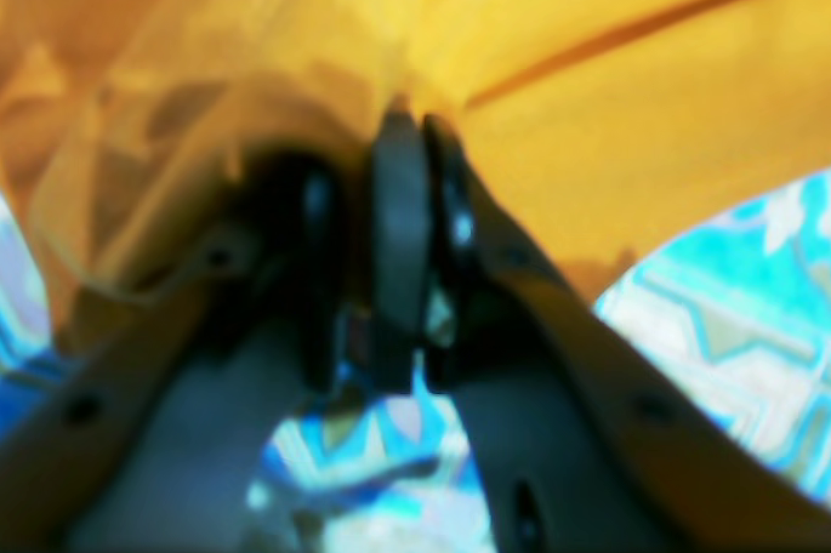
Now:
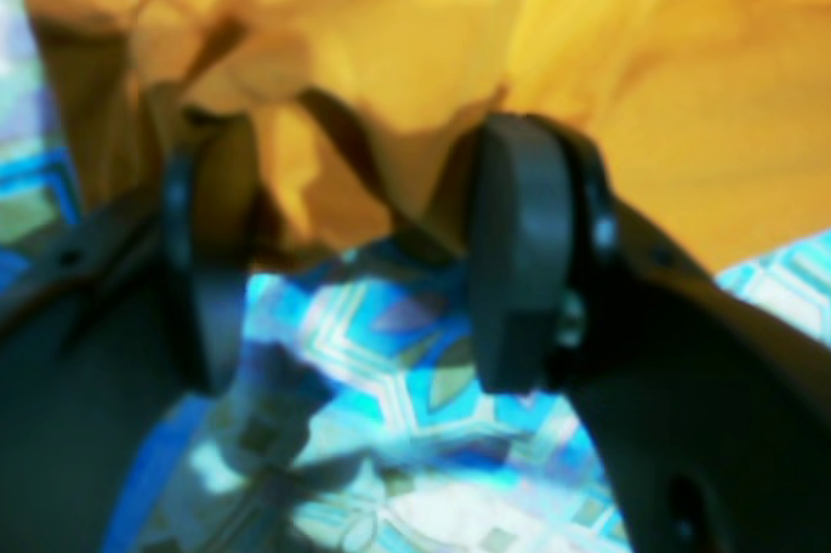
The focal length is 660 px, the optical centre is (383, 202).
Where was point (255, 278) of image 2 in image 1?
hidden
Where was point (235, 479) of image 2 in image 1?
hidden
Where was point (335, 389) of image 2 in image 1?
hidden
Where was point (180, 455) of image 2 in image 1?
hidden
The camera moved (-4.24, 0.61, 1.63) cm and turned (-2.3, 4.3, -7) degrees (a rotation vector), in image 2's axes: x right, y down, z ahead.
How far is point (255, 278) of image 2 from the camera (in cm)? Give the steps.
Same point in image 1: hidden, so can't triangulate
Depth ≈ 13.0 cm
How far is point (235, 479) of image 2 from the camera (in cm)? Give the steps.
Same point in image 1: hidden, so can't triangulate
Depth ≈ 14.2 cm
